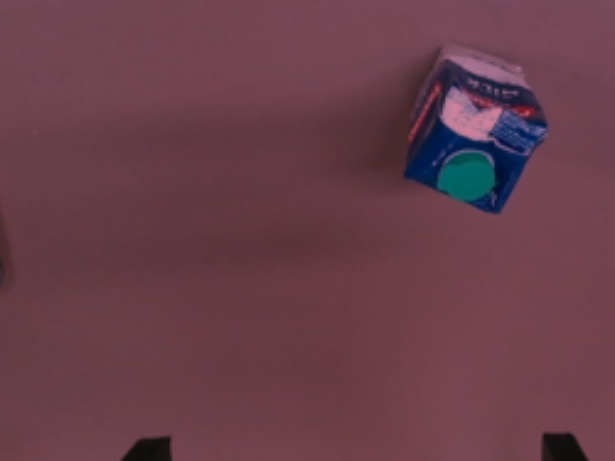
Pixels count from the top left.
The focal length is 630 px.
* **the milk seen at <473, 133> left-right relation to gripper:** right
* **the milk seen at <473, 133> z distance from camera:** 14.3 in
